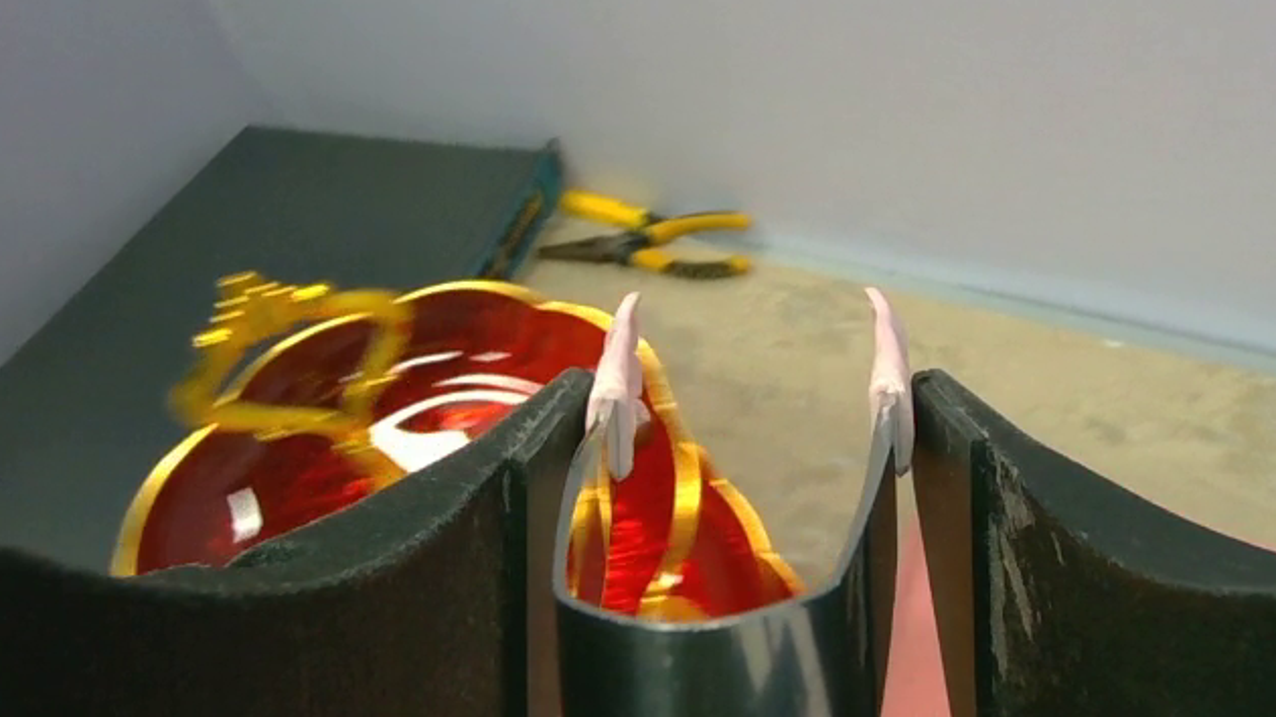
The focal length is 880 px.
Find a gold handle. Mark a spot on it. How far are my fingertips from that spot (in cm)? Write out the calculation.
Where the fingertips would meet: at (754, 387), depth: about 15.0 cm
Gold handle: at (262, 304), depth: about 18.1 cm
Forward = object depth - fingertip depth = 18.1 - 15.0 = 3.1 cm
Right of the fingertips: about -10.2 cm
Down from the fingertips: about -1.4 cm
Distance = sqrt(forward^2 + right^2 + down^2) = sqrt(3.1^2 + (-10.2)^2 + (-1.4)^2) = 10.8 cm
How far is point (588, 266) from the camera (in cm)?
65.4
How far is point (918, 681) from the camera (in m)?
0.434
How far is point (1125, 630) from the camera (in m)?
0.061
